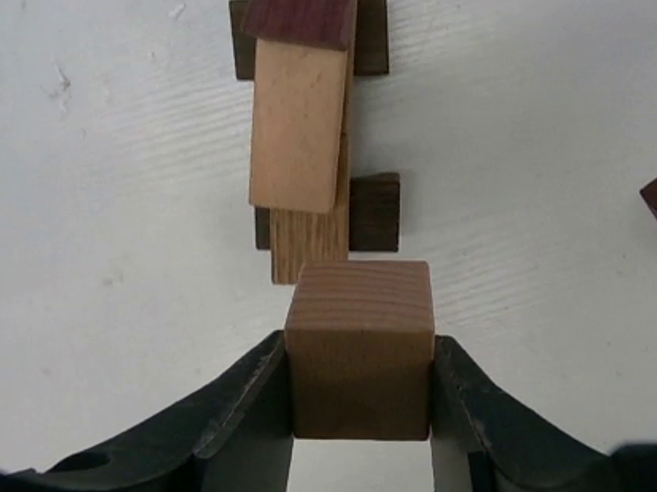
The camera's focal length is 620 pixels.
Suppose the brown cube at x=359, y=329 and the light tan wooden block at x=303, y=80 were shifted, keeping their distances from the camera, so it looked straight through both. Which would be at the back, the light tan wooden block at x=303, y=80 or the brown cube at x=359, y=329? Format: JSON
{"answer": "the light tan wooden block"}

If the photo were read like a map with north at the top, which of the light tan wooden block at x=303, y=80 or the brown cube at x=359, y=329 would be further south? Format: JSON
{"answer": "the brown cube"}

If paint floods the photo upward from the bottom, does the light tan wooden block at x=303, y=80 stay clear of it longer than the brown cube at x=359, y=329? Format: JSON
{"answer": "yes"}

